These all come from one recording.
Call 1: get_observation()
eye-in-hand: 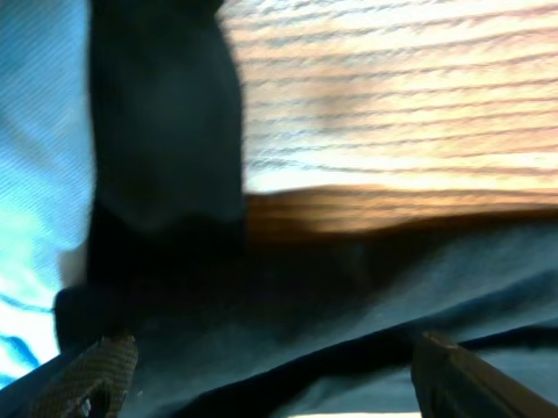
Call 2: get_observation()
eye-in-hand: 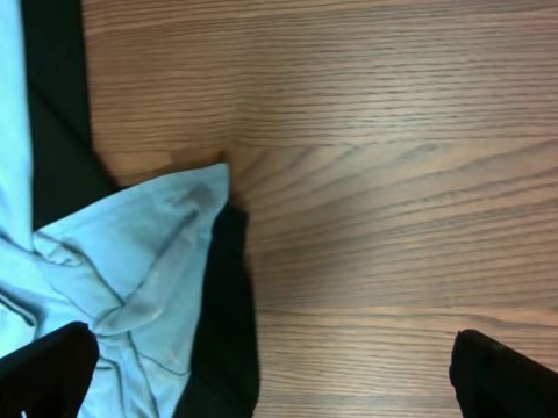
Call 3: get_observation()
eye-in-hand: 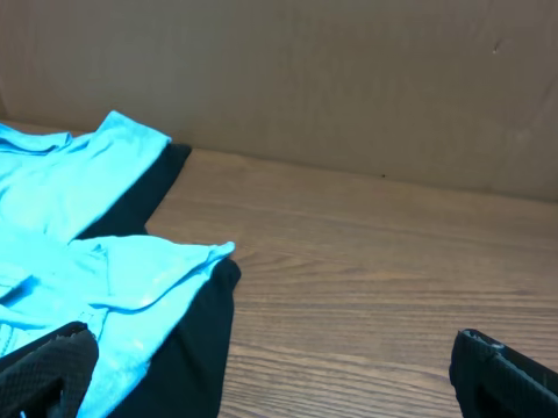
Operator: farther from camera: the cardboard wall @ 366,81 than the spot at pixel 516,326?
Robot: Yes.
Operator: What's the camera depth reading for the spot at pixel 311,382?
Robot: 27.7 centimetres.
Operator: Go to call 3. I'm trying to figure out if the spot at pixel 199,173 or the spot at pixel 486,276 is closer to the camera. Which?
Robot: The spot at pixel 486,276.
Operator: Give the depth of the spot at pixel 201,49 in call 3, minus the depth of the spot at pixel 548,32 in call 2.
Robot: 27.6 centimetres.
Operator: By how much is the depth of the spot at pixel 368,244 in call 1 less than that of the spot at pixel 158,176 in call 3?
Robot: 35.4 centimetres.
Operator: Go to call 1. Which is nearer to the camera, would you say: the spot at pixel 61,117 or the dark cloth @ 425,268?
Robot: The spot at pixel 61,117.
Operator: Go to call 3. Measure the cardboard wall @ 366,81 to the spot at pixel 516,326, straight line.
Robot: 35.6 centimetres.
